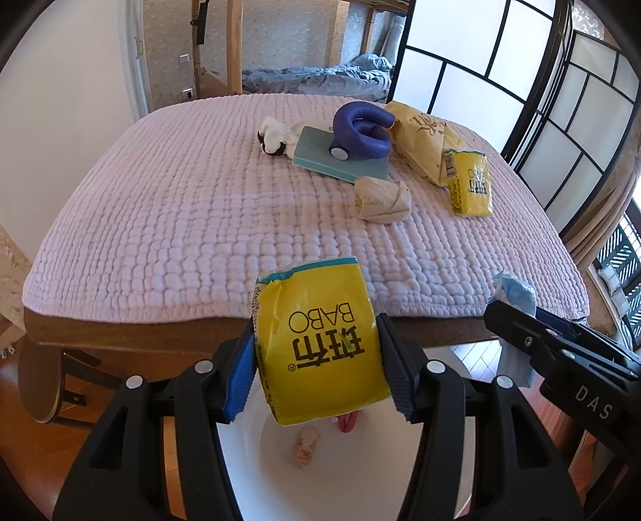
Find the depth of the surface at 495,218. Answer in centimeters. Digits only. 22.6
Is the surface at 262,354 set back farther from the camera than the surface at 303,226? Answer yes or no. No
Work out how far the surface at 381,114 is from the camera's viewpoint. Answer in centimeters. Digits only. 19.8
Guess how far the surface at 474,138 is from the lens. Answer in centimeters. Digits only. 37.5
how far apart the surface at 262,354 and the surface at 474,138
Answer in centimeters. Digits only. 52.1
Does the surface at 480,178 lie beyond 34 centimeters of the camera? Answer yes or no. No
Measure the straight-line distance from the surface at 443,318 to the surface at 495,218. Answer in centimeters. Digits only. 16.1
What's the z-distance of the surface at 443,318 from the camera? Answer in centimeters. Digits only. 15.7
